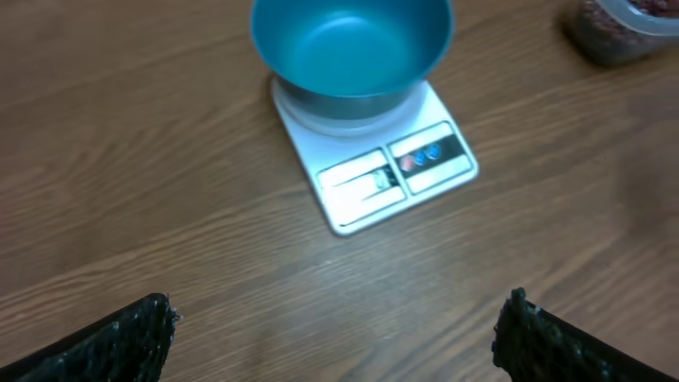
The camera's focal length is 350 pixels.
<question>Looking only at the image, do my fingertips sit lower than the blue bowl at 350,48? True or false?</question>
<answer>True.</answer>
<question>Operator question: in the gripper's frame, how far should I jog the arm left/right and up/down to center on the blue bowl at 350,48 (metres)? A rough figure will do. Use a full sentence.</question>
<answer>The in-plane displacement from the gripper axis to the blue bowl at 350,48 amounts to 0.01 metres right and 0.05 metres up.</answer>
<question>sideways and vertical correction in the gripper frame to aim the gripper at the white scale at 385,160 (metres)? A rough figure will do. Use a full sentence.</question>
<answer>In gripper coordinates, pointing the fingers straight at the white scale at 385,160 calls for a shift of 0.04 metres right and 0.05 metres down.</answer>
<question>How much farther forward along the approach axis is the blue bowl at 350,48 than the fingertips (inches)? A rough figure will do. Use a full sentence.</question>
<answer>The along-axis distance from the fingertips to the blue bowl at 350,48 works out to 12 inches.</answer>
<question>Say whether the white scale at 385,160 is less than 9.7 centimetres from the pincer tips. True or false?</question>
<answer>false</answer>
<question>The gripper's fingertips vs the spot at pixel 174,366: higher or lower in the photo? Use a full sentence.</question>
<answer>In the photo, the gripper's fingertips appear higher than the spot at pixel 174,366.</answer>
